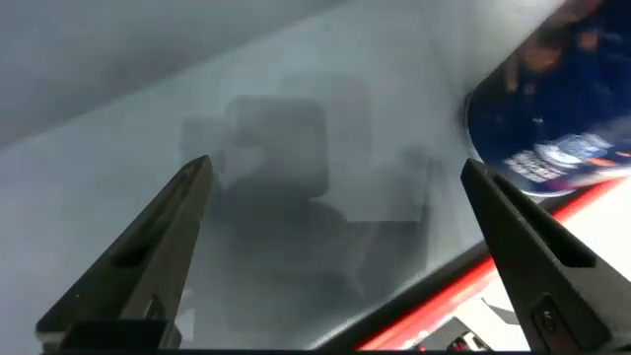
Q: Of the spot at (390, 243) and the blue can located at (552, 118), which lies nearer to the camera?
A: The blue can located at (552, 118).
Q: depth from camera for the spot at (430, 183)
A: 14.8 cm.
Q: Can you measure the blue can located at (552, 118) to the spot at (390, 243)?
A: 7.5 cm.
Q: Farther one, the spot at (295, 109) or the spot at (277, 314)?
A: The spot at (295, 109).
